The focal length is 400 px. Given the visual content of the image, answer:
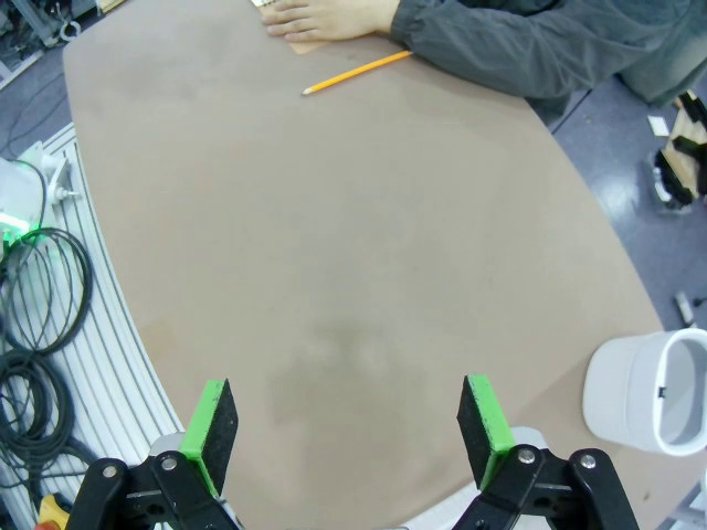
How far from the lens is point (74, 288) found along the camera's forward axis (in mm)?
568

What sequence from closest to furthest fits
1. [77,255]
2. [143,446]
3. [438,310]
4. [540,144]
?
[438,310] < [540,144] < [143,446] < [77,255]

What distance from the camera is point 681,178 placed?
134.6 cm

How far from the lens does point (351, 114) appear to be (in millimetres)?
485

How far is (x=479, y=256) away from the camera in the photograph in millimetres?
453

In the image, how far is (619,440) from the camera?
355 millimetres

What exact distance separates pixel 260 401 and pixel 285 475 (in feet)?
0.289

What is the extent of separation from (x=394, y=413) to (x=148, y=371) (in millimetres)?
381

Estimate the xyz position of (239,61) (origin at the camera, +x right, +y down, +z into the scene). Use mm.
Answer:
(-164, -304, 499)

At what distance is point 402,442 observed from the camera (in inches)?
16.13

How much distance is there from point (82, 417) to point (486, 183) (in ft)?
2.331

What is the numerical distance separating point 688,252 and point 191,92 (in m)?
2.039

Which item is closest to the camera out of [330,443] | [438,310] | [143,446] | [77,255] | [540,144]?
[330,443]

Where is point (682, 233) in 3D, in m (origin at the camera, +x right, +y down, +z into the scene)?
(1.551, -0.195, 1.437)

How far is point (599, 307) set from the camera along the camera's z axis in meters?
0.446

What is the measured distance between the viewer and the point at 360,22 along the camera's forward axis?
1.589ft

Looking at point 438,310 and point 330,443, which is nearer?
point 330,443

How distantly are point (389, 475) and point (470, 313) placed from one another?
0.666ft

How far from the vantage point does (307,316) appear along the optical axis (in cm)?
43.4

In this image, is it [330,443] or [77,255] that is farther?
[77,255]

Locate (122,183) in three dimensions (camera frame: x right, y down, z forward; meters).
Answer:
(-0.306, -0.120, 0.458)

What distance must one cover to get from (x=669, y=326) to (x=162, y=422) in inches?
73.17
